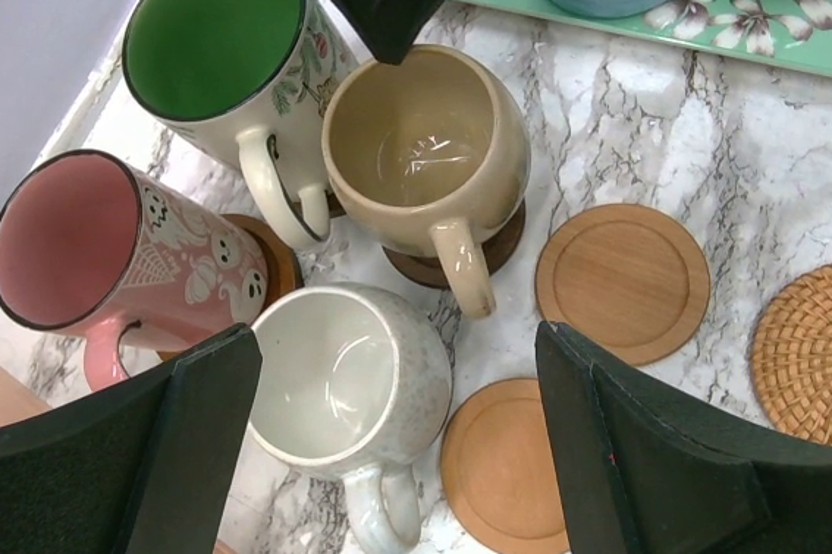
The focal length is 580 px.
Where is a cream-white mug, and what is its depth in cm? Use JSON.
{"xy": [354, 384], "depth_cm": 32.6}
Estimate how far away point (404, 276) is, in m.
0.343
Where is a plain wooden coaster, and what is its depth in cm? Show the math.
Location: (621, 271)
Edges: (551, 238), (701, 318)
Size in the image = √((701 − 551)² + (318 − 238)²) = 170 px
Physical size ≈ 8.8 cm
Distance from the camera = focal length × physical size ÷ size in the image = 580 × 8.8 ÷ 170 = 30.0 cm
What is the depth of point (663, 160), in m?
0.325
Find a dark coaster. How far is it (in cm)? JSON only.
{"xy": [426, 271], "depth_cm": 33.9}
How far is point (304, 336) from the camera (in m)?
0.294
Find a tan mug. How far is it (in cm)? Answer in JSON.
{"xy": [426, 145], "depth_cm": 31.3}
